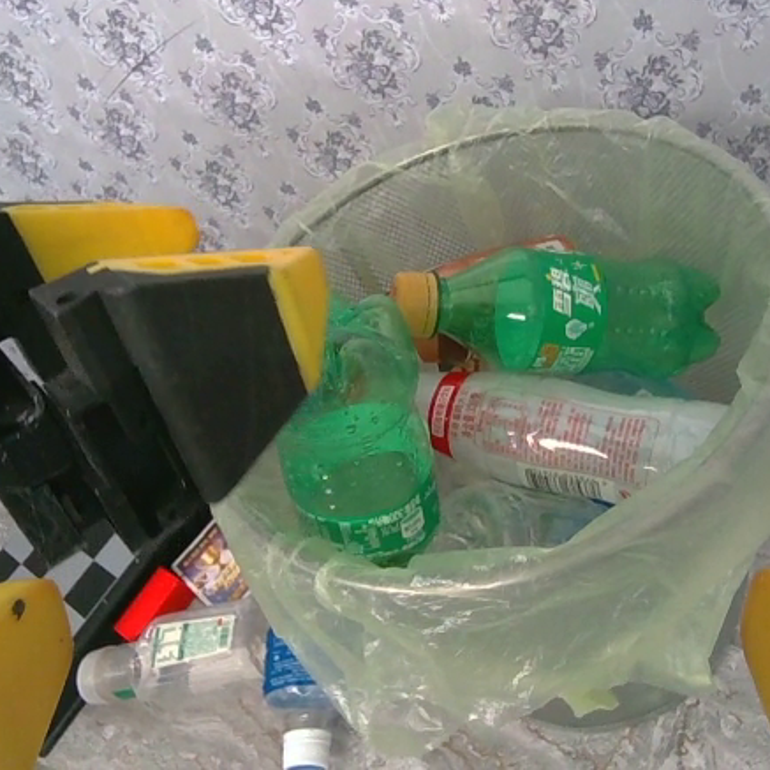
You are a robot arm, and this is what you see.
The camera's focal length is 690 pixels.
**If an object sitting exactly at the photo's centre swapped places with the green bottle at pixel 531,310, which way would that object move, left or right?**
right

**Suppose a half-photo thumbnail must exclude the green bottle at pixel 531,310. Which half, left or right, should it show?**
left

